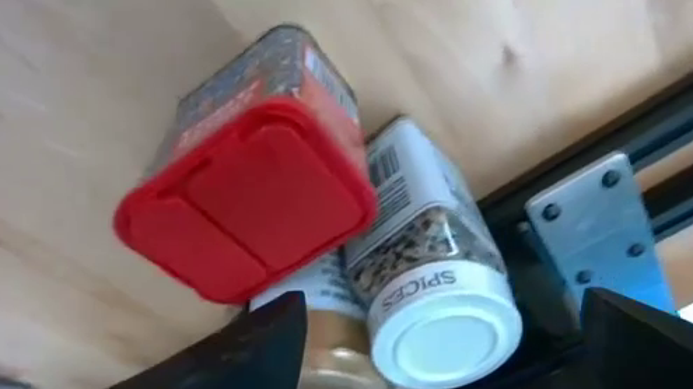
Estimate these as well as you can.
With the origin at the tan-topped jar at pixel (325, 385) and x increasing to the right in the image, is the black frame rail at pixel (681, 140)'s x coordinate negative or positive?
positive

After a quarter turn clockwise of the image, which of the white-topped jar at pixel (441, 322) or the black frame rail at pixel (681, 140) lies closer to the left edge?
the white-topped jar

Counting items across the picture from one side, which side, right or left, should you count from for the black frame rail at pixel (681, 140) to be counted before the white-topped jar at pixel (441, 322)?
right

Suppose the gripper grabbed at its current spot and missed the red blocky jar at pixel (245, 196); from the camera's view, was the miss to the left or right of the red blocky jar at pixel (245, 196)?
right

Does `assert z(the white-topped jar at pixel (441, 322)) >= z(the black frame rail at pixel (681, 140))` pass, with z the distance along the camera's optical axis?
no

